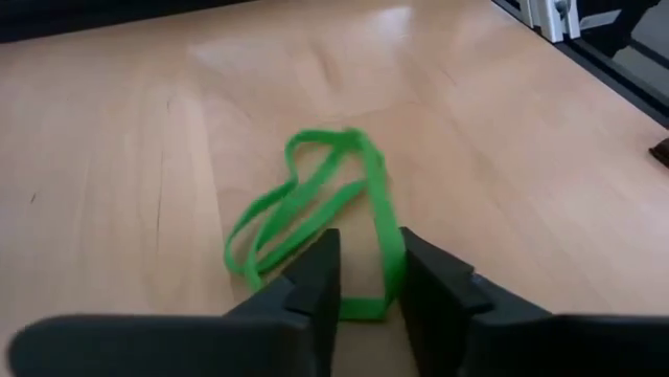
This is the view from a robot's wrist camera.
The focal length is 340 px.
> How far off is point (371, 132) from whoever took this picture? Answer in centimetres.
12.6
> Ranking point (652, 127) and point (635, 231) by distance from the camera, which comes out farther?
point (652, 127)
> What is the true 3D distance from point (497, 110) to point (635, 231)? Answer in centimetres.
6.0
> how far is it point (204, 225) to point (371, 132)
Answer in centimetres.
6.6
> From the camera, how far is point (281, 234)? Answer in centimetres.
10.3
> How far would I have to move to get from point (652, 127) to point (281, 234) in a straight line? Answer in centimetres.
14.3
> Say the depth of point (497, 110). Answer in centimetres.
13.2
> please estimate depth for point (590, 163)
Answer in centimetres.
11.7
